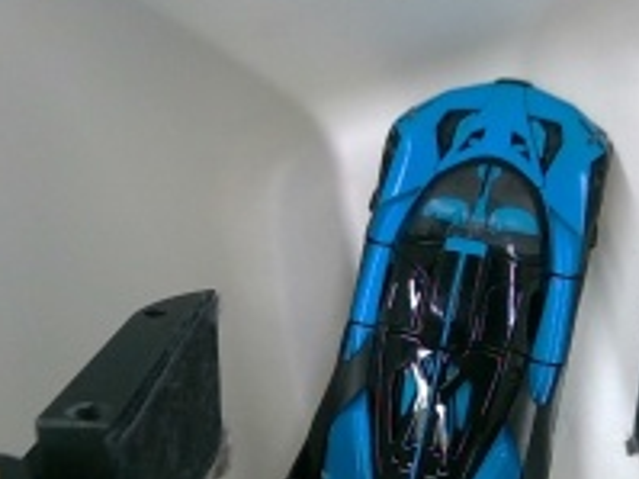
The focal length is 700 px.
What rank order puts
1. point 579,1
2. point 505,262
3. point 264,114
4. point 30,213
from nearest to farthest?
point 30,213
point 505,262
point 579,1
point 264,114

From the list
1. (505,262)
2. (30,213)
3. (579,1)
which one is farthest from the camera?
(579,1)

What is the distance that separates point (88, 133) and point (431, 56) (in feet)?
0.39

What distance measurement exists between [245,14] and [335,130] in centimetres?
6.9

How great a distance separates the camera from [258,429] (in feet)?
0.76

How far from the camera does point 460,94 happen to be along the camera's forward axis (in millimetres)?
221

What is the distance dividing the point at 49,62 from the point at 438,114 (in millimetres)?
114

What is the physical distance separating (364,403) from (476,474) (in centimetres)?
3.5

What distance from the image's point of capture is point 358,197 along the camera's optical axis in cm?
24.7

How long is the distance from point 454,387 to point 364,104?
0.11m

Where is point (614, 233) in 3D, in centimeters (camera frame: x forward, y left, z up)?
(21.5, -9.3, 0.2)

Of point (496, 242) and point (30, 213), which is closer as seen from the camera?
point (30, 213)

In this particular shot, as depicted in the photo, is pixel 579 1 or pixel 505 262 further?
pixel 579 1

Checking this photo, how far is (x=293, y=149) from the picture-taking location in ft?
0.85

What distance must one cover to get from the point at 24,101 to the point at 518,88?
0.14 m

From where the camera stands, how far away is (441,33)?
223mm

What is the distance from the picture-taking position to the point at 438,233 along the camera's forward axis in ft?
0.65

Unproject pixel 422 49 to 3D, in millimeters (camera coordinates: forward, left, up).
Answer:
(229, -34, 61)

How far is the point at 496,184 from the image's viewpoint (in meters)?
0.20

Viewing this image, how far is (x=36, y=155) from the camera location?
147 millimetres

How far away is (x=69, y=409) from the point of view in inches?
2.68

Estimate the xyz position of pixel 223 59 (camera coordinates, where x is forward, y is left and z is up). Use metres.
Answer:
(0.207, 0.027, 0.051)
